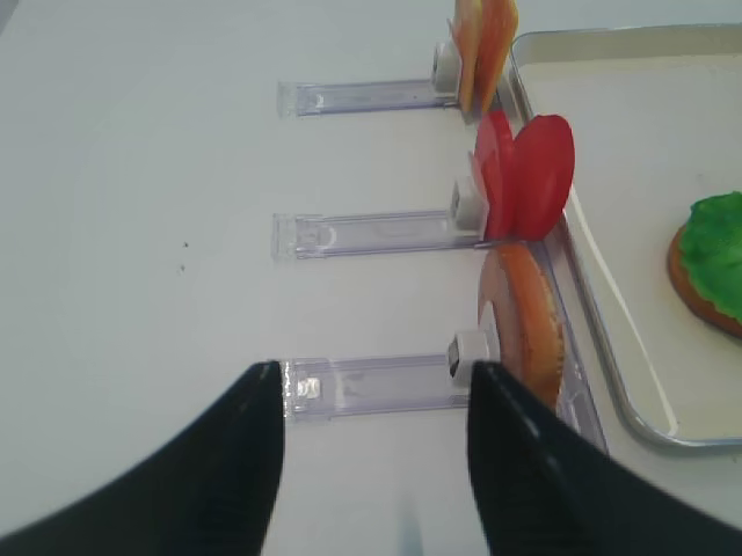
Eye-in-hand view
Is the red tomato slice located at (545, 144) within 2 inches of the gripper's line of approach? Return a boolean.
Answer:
false
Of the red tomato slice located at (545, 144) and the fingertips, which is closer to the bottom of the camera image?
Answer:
the fingertips
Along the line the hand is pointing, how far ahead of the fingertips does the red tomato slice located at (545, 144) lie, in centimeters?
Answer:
24.0 centimeters
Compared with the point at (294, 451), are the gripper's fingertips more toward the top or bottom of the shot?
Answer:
top
